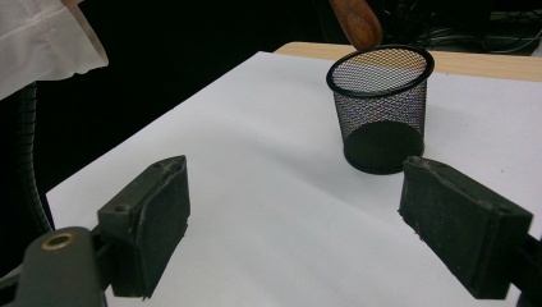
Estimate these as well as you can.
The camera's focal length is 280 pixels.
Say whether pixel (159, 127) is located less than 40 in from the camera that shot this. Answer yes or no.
Yes
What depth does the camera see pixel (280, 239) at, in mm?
I'd estimate 260 mm.
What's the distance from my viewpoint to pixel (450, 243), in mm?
I'd say 74 mm.
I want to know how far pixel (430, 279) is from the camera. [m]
About 0.198 m from the camera.
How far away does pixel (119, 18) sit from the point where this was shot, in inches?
Pixel (119, 18) sits about 32.5 in away.
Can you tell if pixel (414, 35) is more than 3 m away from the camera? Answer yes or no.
No
